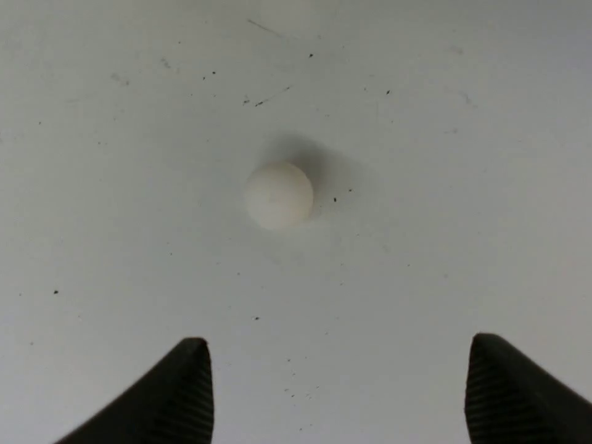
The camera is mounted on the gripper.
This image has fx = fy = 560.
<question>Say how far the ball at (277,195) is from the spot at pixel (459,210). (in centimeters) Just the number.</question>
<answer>11.4</answer>
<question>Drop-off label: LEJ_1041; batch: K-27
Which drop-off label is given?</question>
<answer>LEJ_1041</answer>
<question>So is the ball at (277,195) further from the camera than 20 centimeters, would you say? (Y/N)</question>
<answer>Y.</answer>
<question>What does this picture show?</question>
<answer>A small round white object sits on a pale, speckled and scuffed surface, with two dark gripper fingers at the bottom edge of the view.</answer>
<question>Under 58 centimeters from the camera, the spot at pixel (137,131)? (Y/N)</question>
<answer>Y.</answer>
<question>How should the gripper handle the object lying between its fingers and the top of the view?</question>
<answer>Gently, since it could roll away.</answer>
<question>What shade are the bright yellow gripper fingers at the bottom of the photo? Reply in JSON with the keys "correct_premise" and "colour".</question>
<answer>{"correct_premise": false, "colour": "black"}</answer>
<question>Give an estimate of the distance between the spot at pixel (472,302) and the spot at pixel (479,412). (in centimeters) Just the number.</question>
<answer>24.4</answer>
